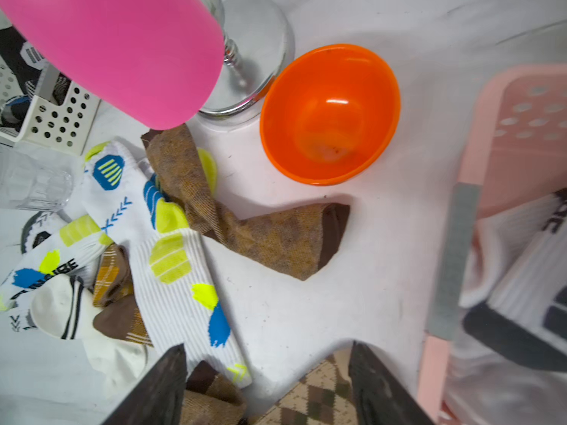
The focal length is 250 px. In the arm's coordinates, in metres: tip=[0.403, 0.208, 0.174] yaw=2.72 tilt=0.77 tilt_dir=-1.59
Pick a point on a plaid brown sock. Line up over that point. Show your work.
Plaid brown sock: at (290, 240)
Going straight down, the gripper lands at: (327, 312)
Offset right in the image ≈ -0.027 m
Offset up in the image ≈ 0.059 m
Image right, in the arm's axes = (cos(yaw), sin(yaw)) = (cos(2.72), sin(2.72)) = (-0.912, 0.409)
Image up, in the arm's axes = (-sin(yaw), cos(yaw)) = (-0.409, -0.912)
Move = offset right * image right + offset up * image up = -0.027 * (-0.912, 0.409) + 0.059 * (-0.409, -0.912) = (0.000, -0.065) m
Target = tip + move = (0.403, 0.208) + (0.000, -0.065) = (0.403, 0.143) m
Distance to move = sqrt(0.000^2 + (-0.065)^2) = 0.065 m
Lined up to begin with (within 0.02 m)? 0.065 >= 0.02, so no
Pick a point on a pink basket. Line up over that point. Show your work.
Pink basket: at (556, 126)
Going straight down, the gripper lands at: (327, 312)
Offset right in the image ≈ 0.158 m
Offset up in the image ≈ 0.119 m
Image right, in the arm's axes = (cos(yaw), sin(yaw)) = (cos(2.72), sin(2.72)) = (-0.912, 0.409)
Image up, in the arm's axes = (-sin(yaw), cos(yaw)) = (-0.409, -0.912)
Move = offset right * image right + offset up * image up = 0.158 * (-0.912, 0.409) + 0.119 * (-0.409, -0.912) = (-0.193, -0.044) m
Target = tip + move = (0.403, 0.208) + (-0.193, -0.044) = (0.210, 0.164) m
Distance to move = sqrt((-0.193)^2 + (-0.044)^2) = 0.198 m
Lined up to begin with (within 0.02 m)? 0.198 >= 0.02, so no
